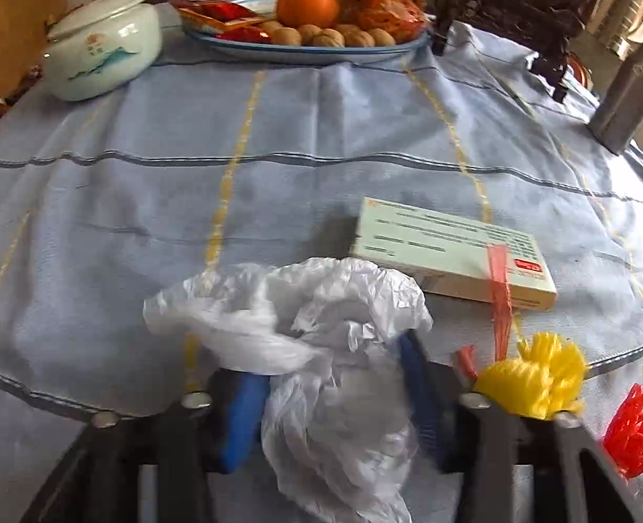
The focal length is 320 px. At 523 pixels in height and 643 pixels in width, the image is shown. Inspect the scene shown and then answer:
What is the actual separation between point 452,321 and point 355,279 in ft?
0.19

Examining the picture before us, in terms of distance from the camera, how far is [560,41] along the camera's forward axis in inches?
11.60

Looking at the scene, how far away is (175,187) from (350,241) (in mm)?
106

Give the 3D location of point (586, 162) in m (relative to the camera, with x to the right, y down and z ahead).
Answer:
(0.289, -0.108, 0.252)

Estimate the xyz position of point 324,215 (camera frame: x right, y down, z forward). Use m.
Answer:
(0.001, -0.024, 0.168)

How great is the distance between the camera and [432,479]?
10.2cm

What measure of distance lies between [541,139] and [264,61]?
0.29 m

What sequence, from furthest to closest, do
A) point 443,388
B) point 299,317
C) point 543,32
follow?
point 543,32 → point 299,317 → point 443,388

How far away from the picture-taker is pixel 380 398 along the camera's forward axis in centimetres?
9.8

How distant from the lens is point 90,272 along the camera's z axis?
13.6 centimetres

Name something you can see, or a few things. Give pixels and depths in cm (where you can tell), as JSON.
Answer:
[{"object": "fruit plate", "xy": [314, 50], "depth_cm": 24.9}, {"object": "blue tablecloth", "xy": [127, 216], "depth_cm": 15.7}, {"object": "crumpled plastic bag", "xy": [336, 367], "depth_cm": 10.5}, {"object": "flat cardboard box", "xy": [451, 252], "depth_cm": 13.6}, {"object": "lidded ceramic jar", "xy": [100, 47], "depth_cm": 18.3}, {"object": "metal flask", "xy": [633, 90]}]

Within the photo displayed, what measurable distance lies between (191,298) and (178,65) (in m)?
0.28

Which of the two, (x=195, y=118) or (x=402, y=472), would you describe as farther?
(x=195, y=118)

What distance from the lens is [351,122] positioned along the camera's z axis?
0.22 metres

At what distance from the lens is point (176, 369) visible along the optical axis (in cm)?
11.8

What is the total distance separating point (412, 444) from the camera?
3.59 inches

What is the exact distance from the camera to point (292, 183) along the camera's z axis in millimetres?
180

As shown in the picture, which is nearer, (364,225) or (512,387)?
(512,387)
